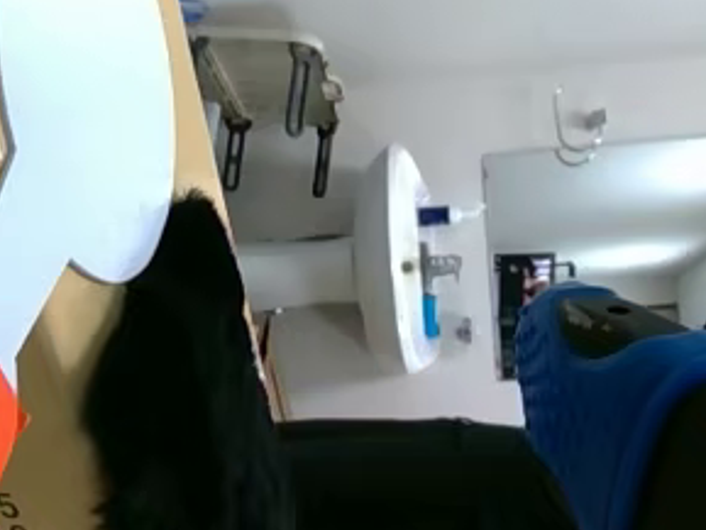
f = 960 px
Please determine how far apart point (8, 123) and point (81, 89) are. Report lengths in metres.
approx. 0.02 m
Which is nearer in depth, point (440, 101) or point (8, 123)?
point (8, 123)
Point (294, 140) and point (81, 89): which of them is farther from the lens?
point (294, 140)
